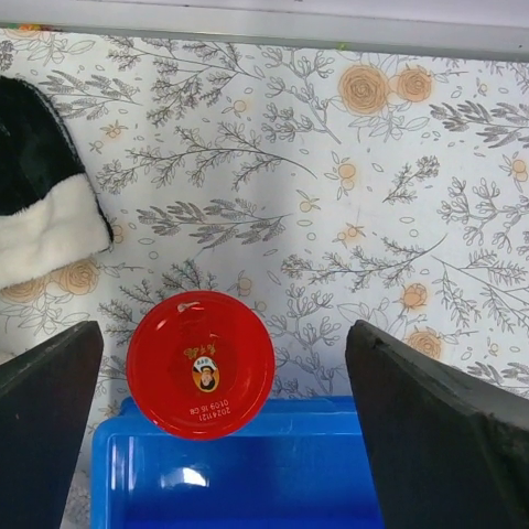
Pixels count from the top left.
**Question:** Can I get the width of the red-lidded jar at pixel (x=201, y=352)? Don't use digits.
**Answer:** six centimetres

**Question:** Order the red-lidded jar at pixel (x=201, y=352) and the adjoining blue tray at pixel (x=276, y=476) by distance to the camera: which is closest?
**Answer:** the red-lidded jar

